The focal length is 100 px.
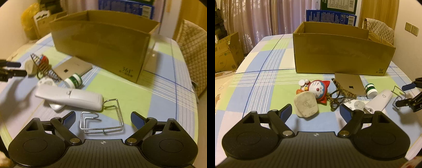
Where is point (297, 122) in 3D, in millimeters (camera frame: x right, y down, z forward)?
(-39, 83, 184)

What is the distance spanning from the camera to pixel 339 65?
0.285m

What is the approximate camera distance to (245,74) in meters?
0.289

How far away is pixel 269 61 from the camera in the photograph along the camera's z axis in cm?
35.1

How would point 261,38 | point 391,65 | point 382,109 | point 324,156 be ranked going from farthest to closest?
point 261,38 → point 391,65 → point 382,109 → point 324,156

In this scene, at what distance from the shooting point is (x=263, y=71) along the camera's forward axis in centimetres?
30.7

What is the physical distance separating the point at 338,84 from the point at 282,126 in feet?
0.435

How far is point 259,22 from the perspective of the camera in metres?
1.097

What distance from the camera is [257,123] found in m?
0.065

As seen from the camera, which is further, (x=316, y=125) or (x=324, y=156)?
(x=316, y=125)

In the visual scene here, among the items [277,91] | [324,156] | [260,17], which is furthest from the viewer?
[260,17]

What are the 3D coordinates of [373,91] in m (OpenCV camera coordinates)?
(0.149, 0.024, 0.220)

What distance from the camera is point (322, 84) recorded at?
0.208 metres

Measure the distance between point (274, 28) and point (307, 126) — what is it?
146.3 centimetres

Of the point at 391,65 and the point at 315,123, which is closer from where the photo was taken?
the point at 315,123

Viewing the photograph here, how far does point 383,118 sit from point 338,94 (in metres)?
0.153

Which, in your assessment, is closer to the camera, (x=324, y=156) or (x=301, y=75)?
(x=324, y=156)

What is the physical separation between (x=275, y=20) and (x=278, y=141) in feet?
4.913

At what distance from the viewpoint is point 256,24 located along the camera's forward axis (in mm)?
1097

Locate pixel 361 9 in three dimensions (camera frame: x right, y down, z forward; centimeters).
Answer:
(36.7, -58.9, 55.1)

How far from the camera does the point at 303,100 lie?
0.181m

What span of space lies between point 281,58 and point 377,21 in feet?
2.687

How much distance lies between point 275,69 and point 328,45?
200 mm
